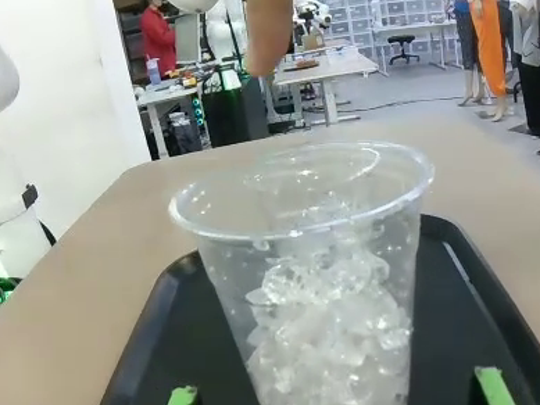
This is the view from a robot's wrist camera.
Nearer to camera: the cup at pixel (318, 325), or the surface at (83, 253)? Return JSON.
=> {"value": "cup at pixel (318, 325)"}
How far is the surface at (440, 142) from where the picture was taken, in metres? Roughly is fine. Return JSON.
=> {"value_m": 0.64}
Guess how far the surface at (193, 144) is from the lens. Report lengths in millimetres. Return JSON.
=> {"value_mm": 3818}
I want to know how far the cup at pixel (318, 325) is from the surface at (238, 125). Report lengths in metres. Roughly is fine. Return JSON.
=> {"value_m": 3.04}
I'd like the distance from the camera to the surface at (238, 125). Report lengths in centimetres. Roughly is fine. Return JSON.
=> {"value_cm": 314}
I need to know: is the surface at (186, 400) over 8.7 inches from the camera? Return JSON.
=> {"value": false}
